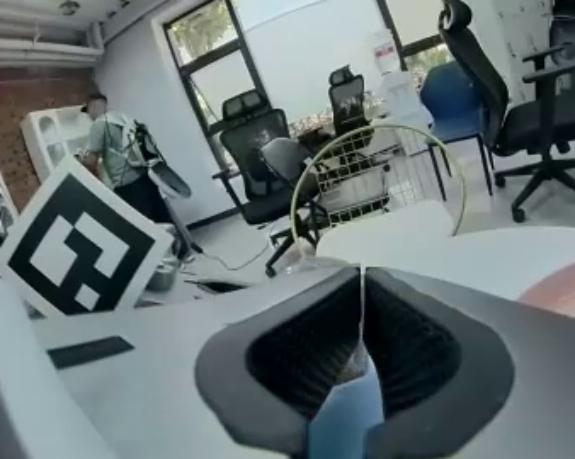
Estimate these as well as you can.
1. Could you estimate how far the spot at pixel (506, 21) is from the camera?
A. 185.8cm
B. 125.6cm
B
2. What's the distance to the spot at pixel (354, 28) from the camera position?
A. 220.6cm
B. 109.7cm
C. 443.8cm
A
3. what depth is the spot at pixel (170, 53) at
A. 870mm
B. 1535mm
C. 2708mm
C
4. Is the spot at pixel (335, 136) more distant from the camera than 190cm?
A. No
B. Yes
B
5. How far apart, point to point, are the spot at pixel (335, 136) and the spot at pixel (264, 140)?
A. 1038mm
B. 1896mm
A
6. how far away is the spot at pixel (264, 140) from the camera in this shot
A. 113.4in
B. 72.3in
B
